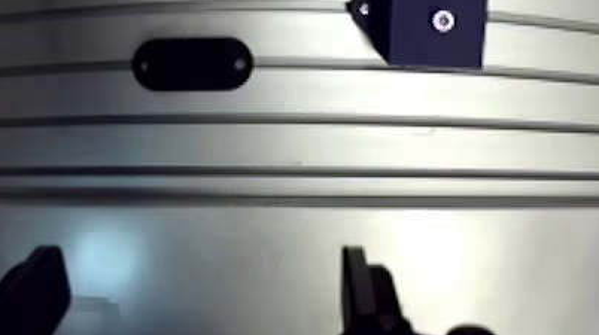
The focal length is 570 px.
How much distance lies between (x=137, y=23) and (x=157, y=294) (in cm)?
26.5

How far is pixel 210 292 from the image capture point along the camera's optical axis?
0.555 m

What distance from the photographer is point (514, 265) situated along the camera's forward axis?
0.553 m

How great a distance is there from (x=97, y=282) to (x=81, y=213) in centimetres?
7.6

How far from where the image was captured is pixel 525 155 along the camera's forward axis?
1.710 ft

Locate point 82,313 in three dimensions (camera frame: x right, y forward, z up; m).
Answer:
(-0.228, 0.554, -0.151)

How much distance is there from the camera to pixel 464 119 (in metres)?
0.513

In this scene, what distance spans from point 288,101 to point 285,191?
0.281 feet

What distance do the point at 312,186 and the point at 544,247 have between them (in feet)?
0.817

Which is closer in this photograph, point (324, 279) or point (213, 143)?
point (213, 143)

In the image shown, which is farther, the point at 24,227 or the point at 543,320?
the point at 543,320

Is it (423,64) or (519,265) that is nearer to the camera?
(423,64)

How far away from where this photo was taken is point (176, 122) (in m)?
0.504

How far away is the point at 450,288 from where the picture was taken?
0.559 meters

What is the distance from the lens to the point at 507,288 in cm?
56.1

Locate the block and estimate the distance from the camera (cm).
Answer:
(434, 17), 40.0 cm

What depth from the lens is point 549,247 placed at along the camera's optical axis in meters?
0.546

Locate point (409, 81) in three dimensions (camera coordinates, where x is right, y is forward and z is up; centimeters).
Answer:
(9.6, 49.5, 7.7)
